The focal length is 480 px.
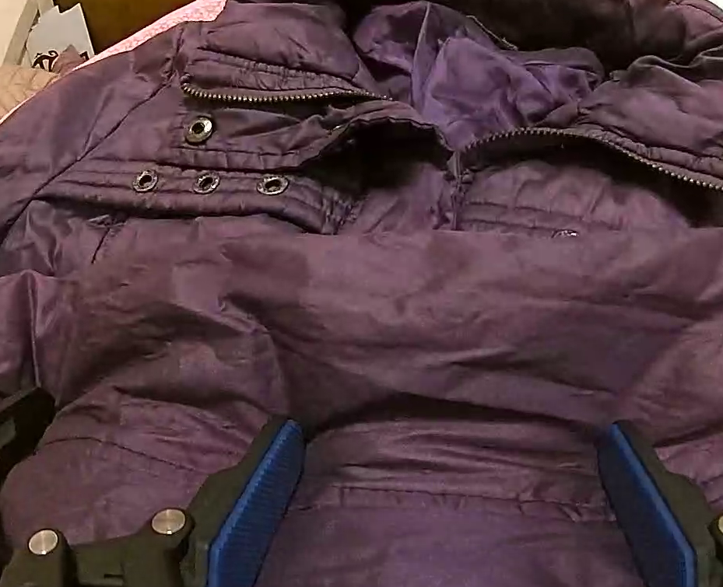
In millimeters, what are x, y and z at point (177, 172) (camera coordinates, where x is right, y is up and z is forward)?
(-76, 48, 182)

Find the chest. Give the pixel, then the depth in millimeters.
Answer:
(524, 310), 104 millimeters

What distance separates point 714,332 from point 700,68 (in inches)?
5.06

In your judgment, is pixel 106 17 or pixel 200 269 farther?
pixel 106 17

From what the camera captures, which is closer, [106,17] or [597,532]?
[597,532]

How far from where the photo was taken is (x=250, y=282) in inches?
4.81

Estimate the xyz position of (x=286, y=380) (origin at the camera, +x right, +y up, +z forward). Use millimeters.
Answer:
(-19, -21, 117)

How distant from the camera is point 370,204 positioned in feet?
0.523

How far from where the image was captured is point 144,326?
123mm

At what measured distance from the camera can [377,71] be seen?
0.699 ft

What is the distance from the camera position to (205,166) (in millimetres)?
180

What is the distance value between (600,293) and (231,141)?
14.8cm

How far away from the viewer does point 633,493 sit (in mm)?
77

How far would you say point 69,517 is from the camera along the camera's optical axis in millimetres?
96

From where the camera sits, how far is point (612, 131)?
0.480 feet

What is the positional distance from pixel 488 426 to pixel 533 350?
0.067 ft

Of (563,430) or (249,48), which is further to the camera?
(249,48)

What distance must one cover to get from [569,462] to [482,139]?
11.0 cm
